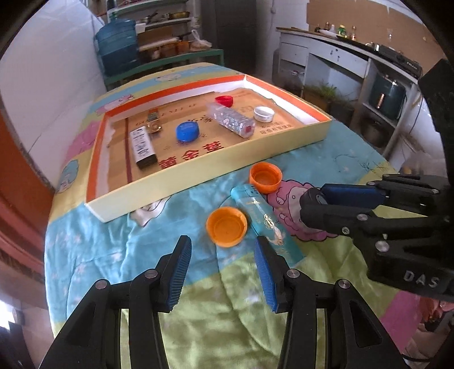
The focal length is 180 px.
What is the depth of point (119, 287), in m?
0.067
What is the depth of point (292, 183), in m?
0.164
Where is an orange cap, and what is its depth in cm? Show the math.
Location: (226, 224)
Edges: (218, 208), (236, 244)
Apparent size = √((236 − 218)² + (244 − 208)²) = 40 px
True size ≈ 3.1 cm
Depth = focal length × true size / apparent size = 180 × 3.1 / 40 = 13.9 cm
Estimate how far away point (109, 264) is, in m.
0.118
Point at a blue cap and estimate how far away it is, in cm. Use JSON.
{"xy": [188, 131], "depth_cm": 20.2}
